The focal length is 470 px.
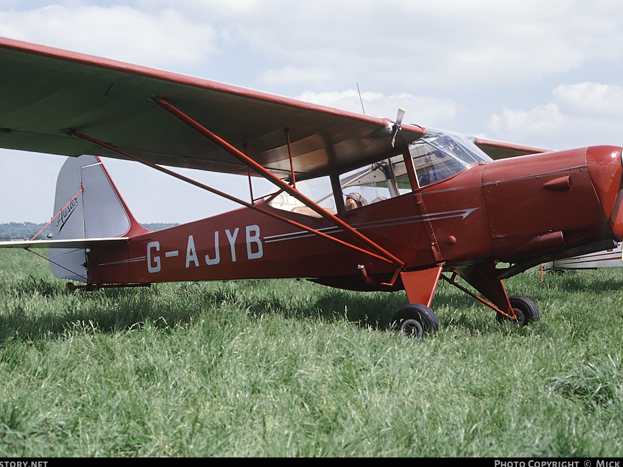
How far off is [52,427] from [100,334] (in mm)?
1750

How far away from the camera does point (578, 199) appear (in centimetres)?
431

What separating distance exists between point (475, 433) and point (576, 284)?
27.7ft

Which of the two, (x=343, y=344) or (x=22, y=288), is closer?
(x=343, y=344)

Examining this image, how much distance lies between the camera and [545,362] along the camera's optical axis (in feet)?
11.5

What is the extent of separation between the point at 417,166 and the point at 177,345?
3.14 metres

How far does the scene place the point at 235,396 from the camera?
9.19 ft

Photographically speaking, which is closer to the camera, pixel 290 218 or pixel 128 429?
pixel 128 429

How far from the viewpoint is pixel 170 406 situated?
8.73 ft

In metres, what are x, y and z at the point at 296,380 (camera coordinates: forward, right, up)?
(3.13, -0.10, -0.97)

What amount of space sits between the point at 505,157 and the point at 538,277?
3.18m

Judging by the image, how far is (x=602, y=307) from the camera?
6.06 metres

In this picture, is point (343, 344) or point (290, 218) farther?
point (290, 218)

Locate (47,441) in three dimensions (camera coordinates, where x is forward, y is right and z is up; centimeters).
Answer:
(239, -133, -104)

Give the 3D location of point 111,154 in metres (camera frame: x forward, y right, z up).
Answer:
(5.79, -2.44, 0.96)

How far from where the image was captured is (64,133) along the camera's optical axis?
5064 mm

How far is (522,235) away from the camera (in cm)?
460

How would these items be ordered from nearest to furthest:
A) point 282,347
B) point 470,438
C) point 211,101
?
point 470,438 → point 282,347 → point 211,101

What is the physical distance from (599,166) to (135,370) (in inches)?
166

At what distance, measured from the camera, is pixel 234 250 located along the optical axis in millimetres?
6499

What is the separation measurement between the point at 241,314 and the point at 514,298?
10.7ft

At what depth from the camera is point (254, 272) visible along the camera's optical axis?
6.34 m

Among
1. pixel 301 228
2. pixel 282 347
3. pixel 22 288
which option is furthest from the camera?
pixel 22 288
